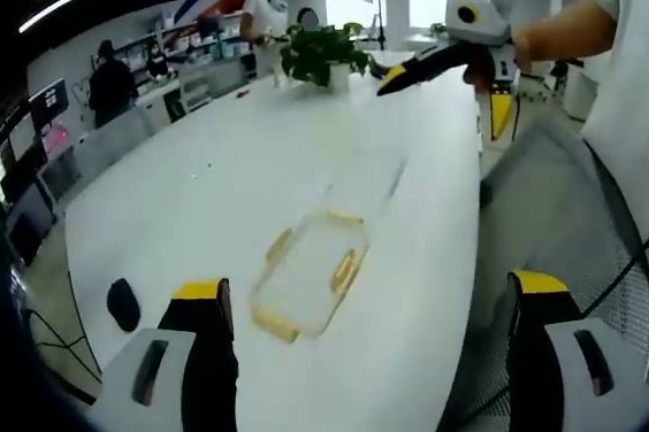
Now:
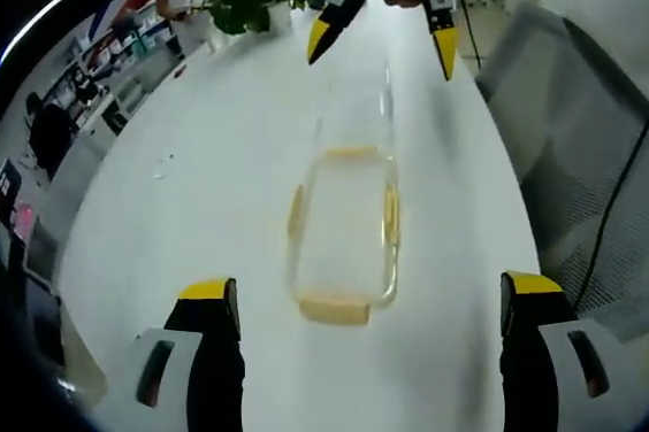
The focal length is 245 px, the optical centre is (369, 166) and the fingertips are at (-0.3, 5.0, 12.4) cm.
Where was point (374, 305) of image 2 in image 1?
[305, 332]
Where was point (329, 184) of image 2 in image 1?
[315, 235]
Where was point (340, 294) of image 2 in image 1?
[284, 315]
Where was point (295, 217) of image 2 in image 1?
[276, 249]
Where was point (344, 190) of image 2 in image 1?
[323, 243]
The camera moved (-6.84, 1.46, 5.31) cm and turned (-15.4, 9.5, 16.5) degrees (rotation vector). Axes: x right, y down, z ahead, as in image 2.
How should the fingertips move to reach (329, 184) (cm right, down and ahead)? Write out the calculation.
Same point in image 1: (315, 235)
Lens distortion: small
With the camera's turn undone = (315, 235) rotated by (15.4, -9.5, -16.5) degrees = (287, 188)
Shift in x = 287 - 329 = -42 px
Pixels from centre = 287 - 369 = -82 px
Depth = (focal length * move right - pixels from centre * move ahead) / shift = (245 * (-6.84) - (-82) * 5.31) / (-42) = (-1675.8 - (-435.42)) / (-42) = -1240.38 / (-42) = 29.5 cm
Right of the camera = (x - centre x) * depth / focal length = (329 - 369) * 29.5 / 245 = -4.8 cm
Down from the camera = (y - centre y) * depth / focal length = (184 - 166) * 29.5 / 245 = 2.2 cm
Offset = (right, down, depth) - fingertips = (-4.8, 2.2, 29.5) - (-0.3, 5.0, 12.4) = (-4.5, -2.8, 17.1) cm
Is that point where the fingertips would close? no
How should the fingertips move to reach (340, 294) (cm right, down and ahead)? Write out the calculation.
Same point in image 1: (284, 315)
Lens distortion: too large to triangulate
Depth ~ 20.5 cm
Right of the camera ~ -2.7 cm
Down from the camera ~ 11.9 cm
Offset = (right, down, depth) - fingertips = (-2.7, 11.9, 20.5) - (-0.3, 5.0, 12.4) = (-2.4, 6.9, 8.1) cm
Is that point where the fingertips would close? no
